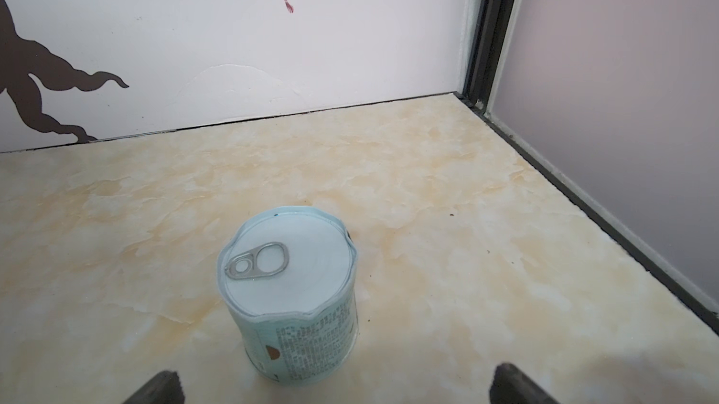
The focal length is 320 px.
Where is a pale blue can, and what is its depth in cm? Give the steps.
Position in the image: (291, 275)
Opposite edges: (222, 296), (354, 294)
Apparent size = √((354 - 222)² + (296 - 294)²) = 132 px
Actual size ≈ 6.4 cm
Distance from the camera = focal length · actual size / apparent size = 320 · 6.4 / 132 = 15.5 cm
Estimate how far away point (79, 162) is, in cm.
37.0
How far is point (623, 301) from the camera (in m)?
0.208
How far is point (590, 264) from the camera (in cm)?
23.1
